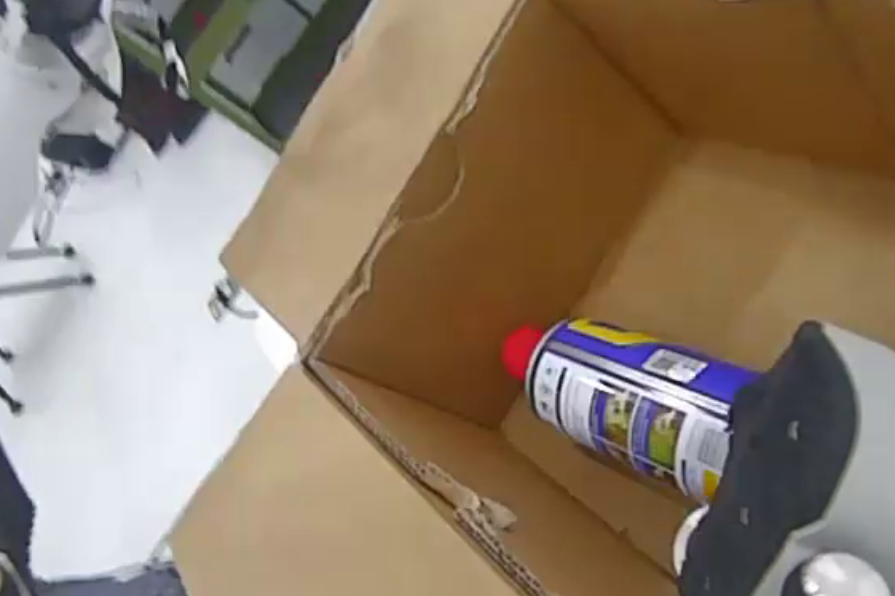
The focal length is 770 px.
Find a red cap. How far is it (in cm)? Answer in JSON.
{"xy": [524, 341], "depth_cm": 43.3}
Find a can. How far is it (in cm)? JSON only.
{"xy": [651, 405], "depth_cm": 34.4}
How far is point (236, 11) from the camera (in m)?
1.687
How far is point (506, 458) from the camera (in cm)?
42.3
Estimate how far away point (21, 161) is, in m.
0.461
